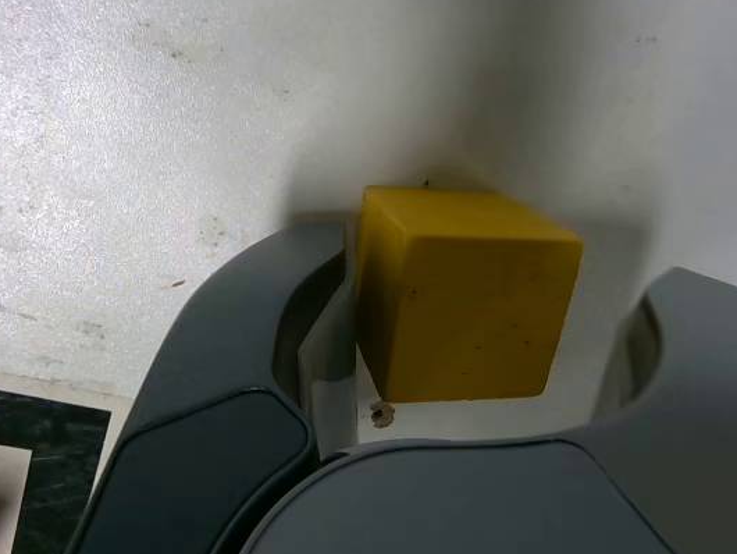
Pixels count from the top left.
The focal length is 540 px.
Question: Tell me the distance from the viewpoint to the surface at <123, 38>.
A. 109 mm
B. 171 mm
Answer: A

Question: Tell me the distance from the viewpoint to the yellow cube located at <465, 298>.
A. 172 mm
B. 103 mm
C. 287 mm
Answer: B

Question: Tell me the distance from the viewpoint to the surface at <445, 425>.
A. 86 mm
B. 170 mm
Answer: B

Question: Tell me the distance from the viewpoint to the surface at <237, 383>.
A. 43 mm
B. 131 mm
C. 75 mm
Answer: C

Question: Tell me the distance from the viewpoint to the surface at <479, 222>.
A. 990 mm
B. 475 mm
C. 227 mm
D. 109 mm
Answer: D

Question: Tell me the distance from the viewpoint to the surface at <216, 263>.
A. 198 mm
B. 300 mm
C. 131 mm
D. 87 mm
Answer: C

